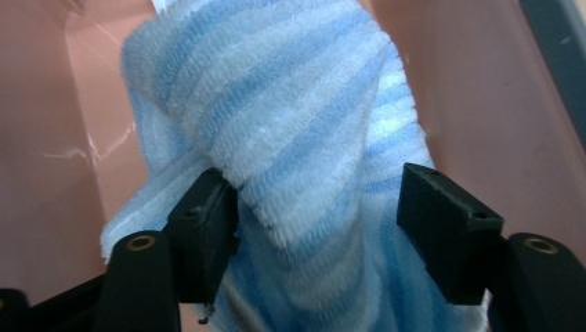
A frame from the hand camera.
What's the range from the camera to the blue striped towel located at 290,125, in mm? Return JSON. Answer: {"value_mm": 77}
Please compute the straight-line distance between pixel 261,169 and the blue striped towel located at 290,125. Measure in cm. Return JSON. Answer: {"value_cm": 1.4}
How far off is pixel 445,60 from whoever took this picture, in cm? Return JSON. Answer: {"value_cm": 14.3}
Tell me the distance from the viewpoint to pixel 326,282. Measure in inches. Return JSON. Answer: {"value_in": 3.1}
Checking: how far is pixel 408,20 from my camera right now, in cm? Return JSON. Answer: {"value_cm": 16.0}
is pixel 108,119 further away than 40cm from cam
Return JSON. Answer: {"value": false}
